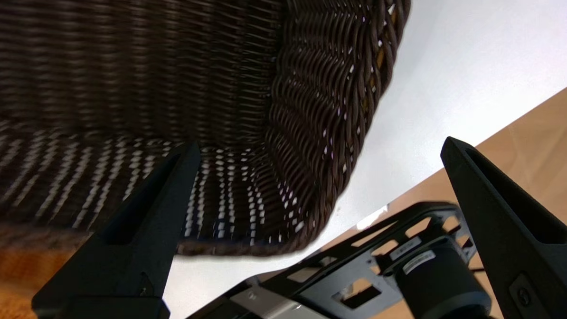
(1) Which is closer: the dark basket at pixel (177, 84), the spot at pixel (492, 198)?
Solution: The spot at pixel (492, 198)
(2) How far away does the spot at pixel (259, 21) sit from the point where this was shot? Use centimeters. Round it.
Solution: 23 cm
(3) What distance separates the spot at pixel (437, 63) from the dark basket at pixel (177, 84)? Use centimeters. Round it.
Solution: 25 cm
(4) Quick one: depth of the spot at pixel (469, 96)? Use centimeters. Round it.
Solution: 32 cm
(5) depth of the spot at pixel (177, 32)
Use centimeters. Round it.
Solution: 22 cm
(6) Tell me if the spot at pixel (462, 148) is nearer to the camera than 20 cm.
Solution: Yes
